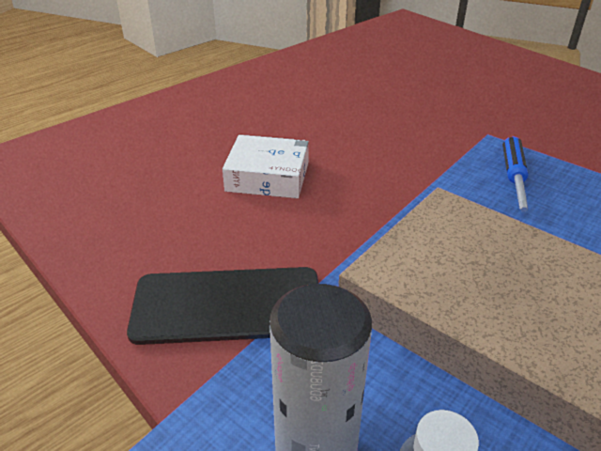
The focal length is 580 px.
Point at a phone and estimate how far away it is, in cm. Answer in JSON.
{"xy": [209, 303], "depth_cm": 47.3}
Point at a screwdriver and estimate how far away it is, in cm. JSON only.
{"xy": [516, 167], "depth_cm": 61.2}
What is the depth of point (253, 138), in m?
0.641
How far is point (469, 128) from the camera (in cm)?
72.0
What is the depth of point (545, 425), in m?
0.390
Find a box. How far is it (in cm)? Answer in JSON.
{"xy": [266, 166], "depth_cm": 59.6}
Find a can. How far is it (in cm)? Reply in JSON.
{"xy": [318, 367], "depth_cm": 28.1}
